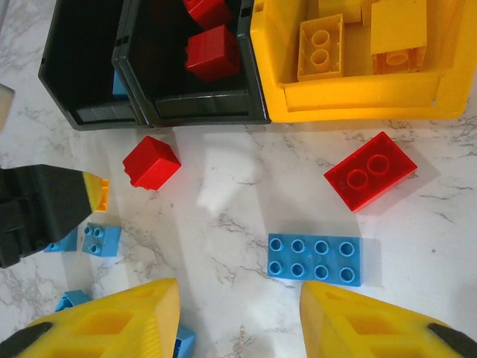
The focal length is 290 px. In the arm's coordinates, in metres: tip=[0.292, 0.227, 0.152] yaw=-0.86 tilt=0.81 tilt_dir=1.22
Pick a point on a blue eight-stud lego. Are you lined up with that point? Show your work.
Blue eight-stud lego: pixel (314, 258)
Going straight down, the gripper lands at: (321, 276)
Gap right in the image ≈ -0.004 m
Gap up in the image ≈ 0.011 m
Image right, in the arm's axes = (cos(yaw), sin(yaw)) = (cos(-0.86), sin(-0.86)) = (0.652, -0.758)
Image up, in the arm's axes = (-sin(yaw), cos(yaw)) = (0.758, 0.652)
Move = gap right * image right + gap up * image up = -0.004 * (0.652, -0.758) + 0.011 * (0.758, 0.652) = (0.006, 0.010) m
Target = tip + move = (0.292, 0.227) + (0.006, 0.010) = (0.298, 0.237) m
Distance to move = sqrt(0.006^2 + 0.010^2) = 0.012 m
Lined up (within 0.02 m)? 0.012 < 0.02, so yes
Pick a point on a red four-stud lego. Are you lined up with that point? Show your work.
Red four-stud lego: pixel (370, 170)
Going straight down, the gripper lands at: (321, 276)
Gap right in the image ≈ 0.037 m
Gap up in the image ≈ 0.067 m
Image right, in the arm's axes = (cos(yaw), sin(yaw)) = (cos(-0.86), sin(-0.86)) = (0.652, -0.758)
Image up, in the arm's axes = (-sin(yaw), cos(yaw)) = (0.758, 0.652)
Move = gap right * image right + gap up * image up = 0.037 * (0.652, -0.758) + 0.067 * (0.758, 0.652) = (0.075, 0.016) m
Target = tip + move = (0.292, 0.227) + (0.075, 0.016) = (0.367, 0.243) m
Distance to move = sqrt(0.075^2 + 0.016^2) = 0.077 m
Lined up (within 0.02 m)? 0.077 >= 0.02, so no
